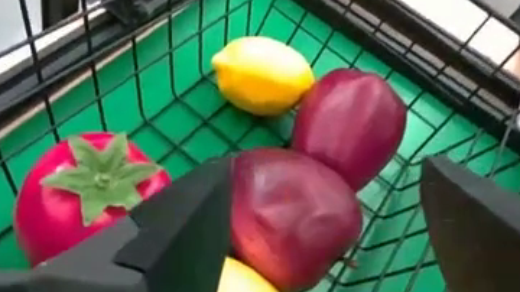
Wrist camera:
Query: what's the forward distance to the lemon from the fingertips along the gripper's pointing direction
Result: 19.1 cm
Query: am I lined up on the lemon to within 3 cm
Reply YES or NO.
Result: NO
